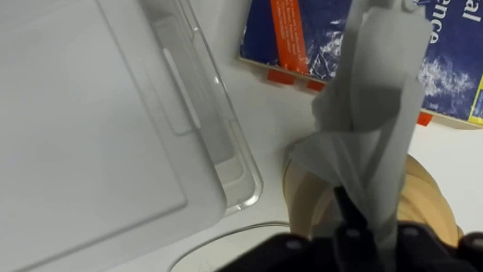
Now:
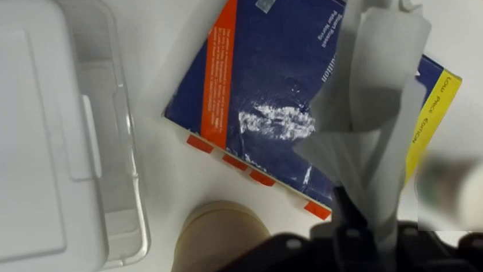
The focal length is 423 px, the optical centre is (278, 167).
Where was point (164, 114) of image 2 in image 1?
[240, 53]
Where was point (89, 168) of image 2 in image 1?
[188, 121]
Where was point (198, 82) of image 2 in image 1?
[265, 11]
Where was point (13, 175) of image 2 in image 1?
[122, 143]
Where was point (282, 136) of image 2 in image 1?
hidden
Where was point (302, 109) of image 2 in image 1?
hidden
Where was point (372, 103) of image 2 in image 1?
moved
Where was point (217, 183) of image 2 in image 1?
[306, 114]
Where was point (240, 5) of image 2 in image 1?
out of view
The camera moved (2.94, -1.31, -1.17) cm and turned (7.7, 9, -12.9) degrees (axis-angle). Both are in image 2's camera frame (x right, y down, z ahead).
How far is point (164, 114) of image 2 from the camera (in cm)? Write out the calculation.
Same point in image 1: (240, 53)
Lens distortion: small
Corrected for the turn = (240, 53) rotated by (-7.7, -9, 12.9) degrees = (194, 97)
Disparity in x = 194 - 164 = 30 px
Pixels from centre = 194 - 278 = -84 px
Depth = (focal length * move right - pixels from centre * move ahead) / disparity = (423 * 2.94 - (-84) * (-1.17)) / 30 = (1243.62 - 98.28) / 30 = 1145.34 / 30 = 38.2 cm
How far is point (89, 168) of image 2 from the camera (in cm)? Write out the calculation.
Same point in image 1: (188, 121)
Lens distortion: small
Corrected for the turn = (188, 121) rotated by (-7.7, -9, 12.9) degrees = (124, 150)
Disparity in x = 124 - 89 = 35 px
Pixels from centre = 124 - 278 = -154 px
Depth = (focal length * move right - pixels from centre * move ahead) / disparity = (423 * 2.94 - (-154) * (-1.17)) / 35 = (1243.62 - 180.18) / 35 = 1063.44 / 35 = 30.4 cm
